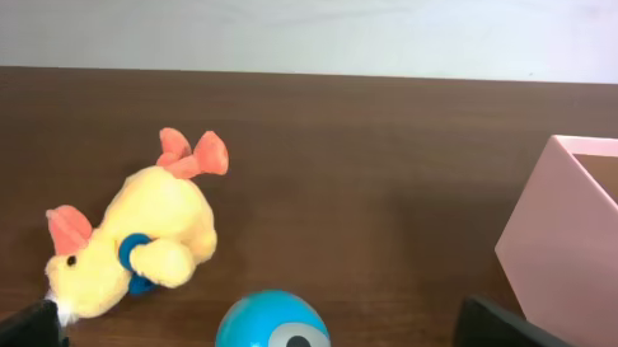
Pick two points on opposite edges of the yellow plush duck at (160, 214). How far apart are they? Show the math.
Real size ≈ 13.3 cm
Endpoints: (48, 294), (227, 168)
Apparent size = √((227 - 48)² + (294 - 168)²) = 219 px
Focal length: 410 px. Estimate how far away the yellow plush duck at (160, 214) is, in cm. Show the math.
Distance from the camera = focal length · real size / apparent size = 410 · 13.3 / 219 = 24.9 cm
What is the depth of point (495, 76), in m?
0.590
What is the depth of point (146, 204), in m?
0.263
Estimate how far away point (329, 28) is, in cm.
56.3
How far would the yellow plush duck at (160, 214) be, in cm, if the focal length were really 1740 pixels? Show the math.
Distance from the camera = focal length · real size / apparent size = 1740 · 13.3 / 219 = 105.7 cm
